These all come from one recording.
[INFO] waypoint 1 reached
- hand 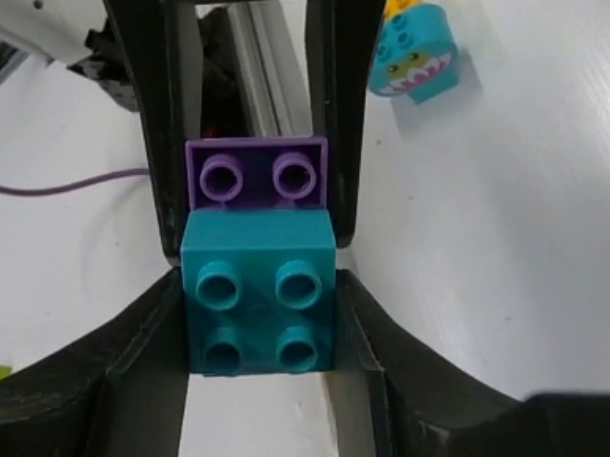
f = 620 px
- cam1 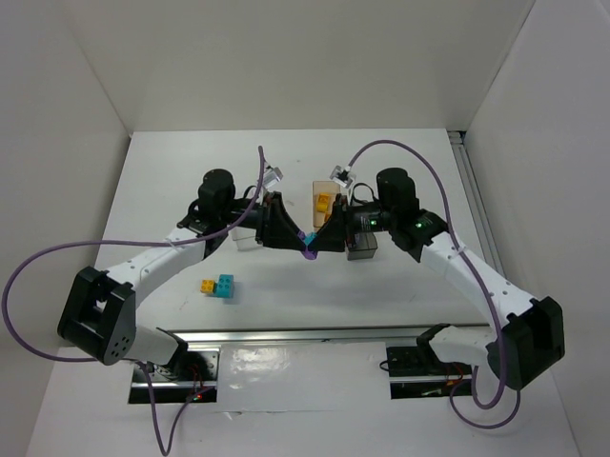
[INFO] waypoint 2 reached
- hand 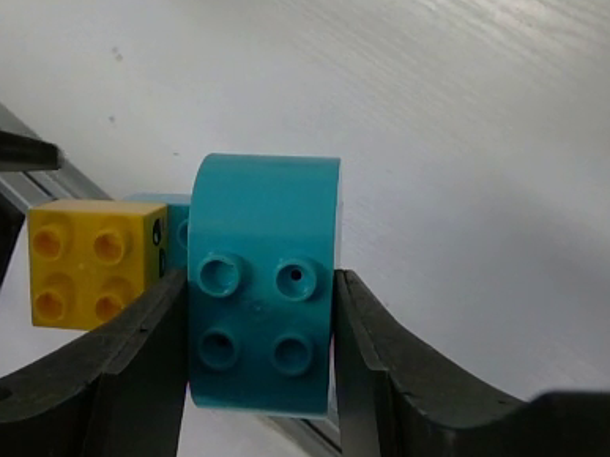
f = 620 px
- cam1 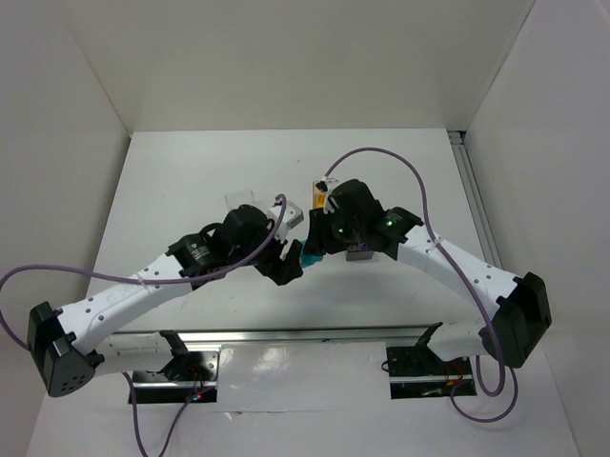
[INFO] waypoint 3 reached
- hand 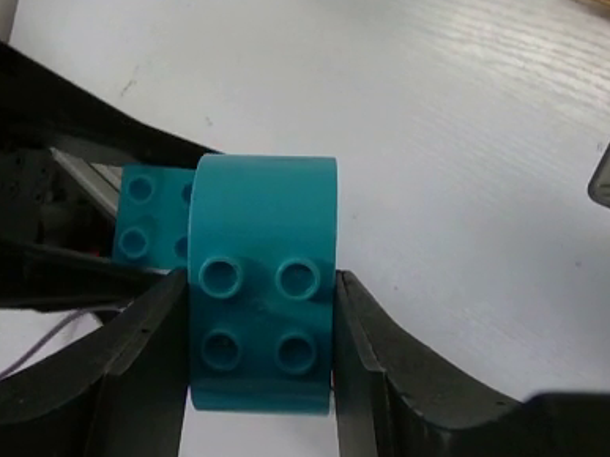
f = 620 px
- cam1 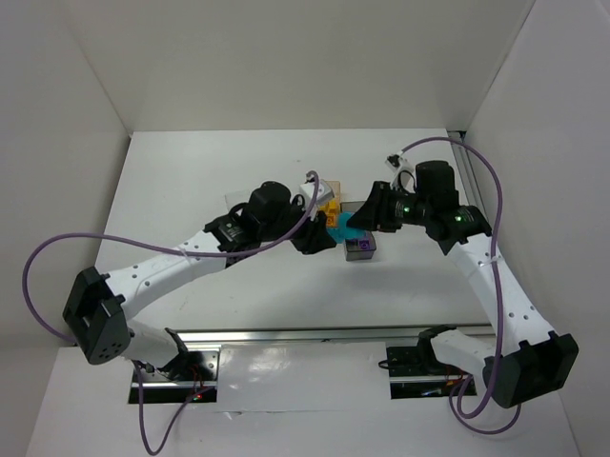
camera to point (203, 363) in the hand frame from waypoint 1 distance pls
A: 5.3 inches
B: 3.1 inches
A

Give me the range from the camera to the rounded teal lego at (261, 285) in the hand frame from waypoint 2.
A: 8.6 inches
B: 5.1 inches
B

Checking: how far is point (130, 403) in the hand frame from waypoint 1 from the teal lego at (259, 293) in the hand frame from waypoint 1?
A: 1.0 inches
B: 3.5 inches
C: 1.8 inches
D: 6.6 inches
C

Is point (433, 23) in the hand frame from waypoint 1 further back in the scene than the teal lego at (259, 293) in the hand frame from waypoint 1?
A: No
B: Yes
B

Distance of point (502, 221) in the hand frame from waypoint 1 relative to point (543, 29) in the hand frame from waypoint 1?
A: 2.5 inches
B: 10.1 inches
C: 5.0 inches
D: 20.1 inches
C

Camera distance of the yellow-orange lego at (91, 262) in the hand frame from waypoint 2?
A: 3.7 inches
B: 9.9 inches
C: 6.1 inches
C

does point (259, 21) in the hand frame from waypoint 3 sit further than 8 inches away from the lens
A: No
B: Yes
B

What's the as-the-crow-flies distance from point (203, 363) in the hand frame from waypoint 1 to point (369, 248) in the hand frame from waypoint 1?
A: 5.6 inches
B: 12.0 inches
B

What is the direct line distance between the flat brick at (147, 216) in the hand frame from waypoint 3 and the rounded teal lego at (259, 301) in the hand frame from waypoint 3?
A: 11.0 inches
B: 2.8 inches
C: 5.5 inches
B

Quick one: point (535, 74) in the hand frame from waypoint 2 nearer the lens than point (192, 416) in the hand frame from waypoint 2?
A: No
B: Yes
B

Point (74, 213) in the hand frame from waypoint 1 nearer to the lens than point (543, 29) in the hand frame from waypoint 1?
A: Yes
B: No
B

